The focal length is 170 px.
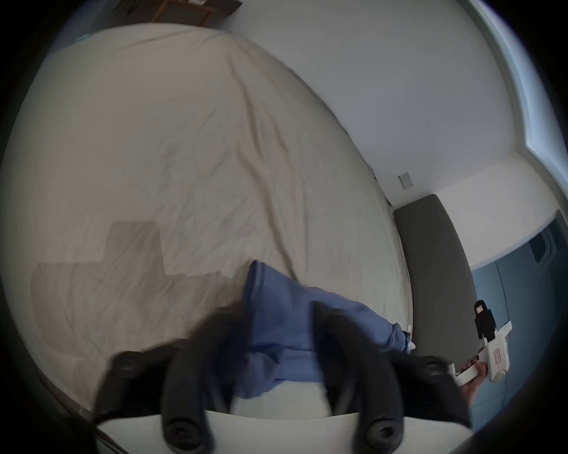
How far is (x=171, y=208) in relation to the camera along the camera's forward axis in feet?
0.452

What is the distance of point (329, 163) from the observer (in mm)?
501

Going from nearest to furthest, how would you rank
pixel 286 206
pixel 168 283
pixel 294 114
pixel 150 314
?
1. pixel 150 314
2. pixel 168 283
3. pixel 286 206
4. pixel 294 114

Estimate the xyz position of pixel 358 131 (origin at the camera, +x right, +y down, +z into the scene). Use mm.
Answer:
(575, -744, 1086)

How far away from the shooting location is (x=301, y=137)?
42.1cm

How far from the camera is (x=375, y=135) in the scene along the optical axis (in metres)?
1.058

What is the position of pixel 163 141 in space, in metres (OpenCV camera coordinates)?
(-0.141, -0.101, 0.146)

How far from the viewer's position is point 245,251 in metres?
0.182

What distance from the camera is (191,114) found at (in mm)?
185

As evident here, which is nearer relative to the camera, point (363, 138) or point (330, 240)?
point (330, 240)

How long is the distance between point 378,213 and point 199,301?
0.940 meters

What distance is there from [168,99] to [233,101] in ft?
0.453

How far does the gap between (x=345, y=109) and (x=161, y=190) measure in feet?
4.327

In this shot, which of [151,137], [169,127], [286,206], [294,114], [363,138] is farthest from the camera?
[363,138]

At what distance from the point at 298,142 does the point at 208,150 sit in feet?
0.874

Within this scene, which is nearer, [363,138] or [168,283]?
[168,283]

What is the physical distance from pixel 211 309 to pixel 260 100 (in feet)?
1.463

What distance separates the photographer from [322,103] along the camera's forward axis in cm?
94.6

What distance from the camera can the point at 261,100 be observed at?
0.343 metres

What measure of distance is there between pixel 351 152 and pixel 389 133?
52.8cm

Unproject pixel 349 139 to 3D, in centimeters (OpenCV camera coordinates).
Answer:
(48.7, -66.0, 108.1)

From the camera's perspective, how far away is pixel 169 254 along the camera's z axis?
0.405ft
